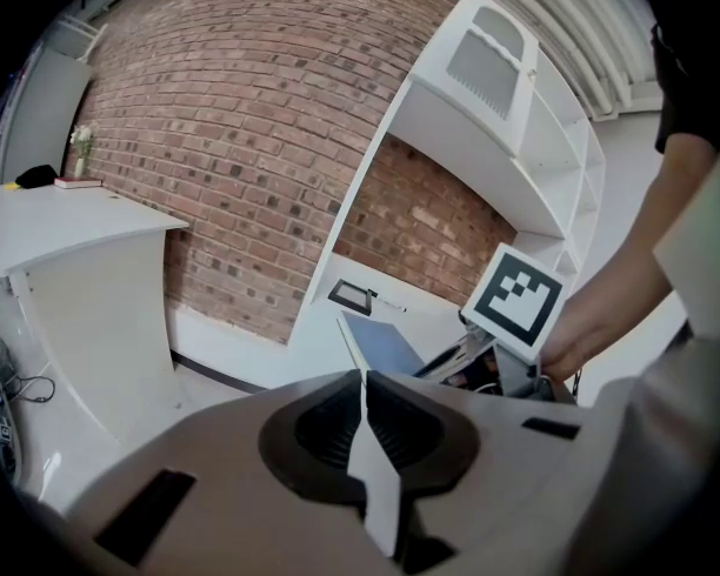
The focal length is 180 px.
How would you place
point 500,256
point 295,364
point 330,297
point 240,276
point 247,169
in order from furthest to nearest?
1. point 240,276
2. point 247,169
3. point 330,297
4. point 295,364
5. point 500,256

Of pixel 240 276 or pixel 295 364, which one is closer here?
pixel 295 364

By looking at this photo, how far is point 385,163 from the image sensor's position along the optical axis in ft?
1.784

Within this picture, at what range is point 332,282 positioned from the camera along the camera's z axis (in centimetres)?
52.5

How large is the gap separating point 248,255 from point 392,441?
2.321 ft

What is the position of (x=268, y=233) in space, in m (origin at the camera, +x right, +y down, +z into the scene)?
(-0.327, -0.195, 0.582)

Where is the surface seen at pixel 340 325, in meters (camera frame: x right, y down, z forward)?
(-0.039, 0.074, 0.348)

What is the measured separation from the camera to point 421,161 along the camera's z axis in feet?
1.803

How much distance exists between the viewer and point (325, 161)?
20.40 inches

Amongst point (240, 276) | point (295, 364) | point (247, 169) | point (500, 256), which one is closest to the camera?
point (500, 256)

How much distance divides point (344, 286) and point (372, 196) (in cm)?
33.5

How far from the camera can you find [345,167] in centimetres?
53.4

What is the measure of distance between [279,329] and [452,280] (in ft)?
2.619

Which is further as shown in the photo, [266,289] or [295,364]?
[266,289]

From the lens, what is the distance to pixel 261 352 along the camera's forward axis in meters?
0.744

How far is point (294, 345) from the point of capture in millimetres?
246

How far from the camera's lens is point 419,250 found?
0.679 meters

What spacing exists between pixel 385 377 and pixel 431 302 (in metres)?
0.642

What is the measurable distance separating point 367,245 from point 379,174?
10.19 inches

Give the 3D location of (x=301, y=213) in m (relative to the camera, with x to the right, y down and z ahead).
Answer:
(-0.203, -0.259, 0.574)

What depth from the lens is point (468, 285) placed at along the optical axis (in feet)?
2.528

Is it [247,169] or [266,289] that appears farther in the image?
[266,289]

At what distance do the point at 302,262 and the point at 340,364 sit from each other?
1.563 ft
